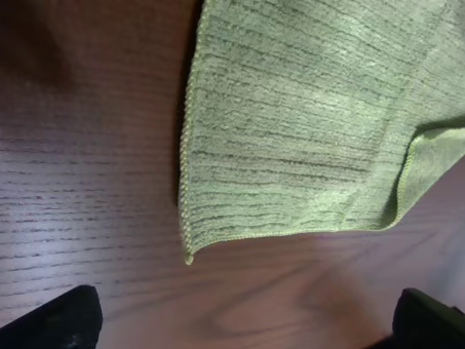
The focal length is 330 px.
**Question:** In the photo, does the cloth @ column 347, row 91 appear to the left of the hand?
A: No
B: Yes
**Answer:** A

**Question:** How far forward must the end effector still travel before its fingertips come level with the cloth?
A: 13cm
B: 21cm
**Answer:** A

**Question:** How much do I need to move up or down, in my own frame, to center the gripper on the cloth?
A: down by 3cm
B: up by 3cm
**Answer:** B

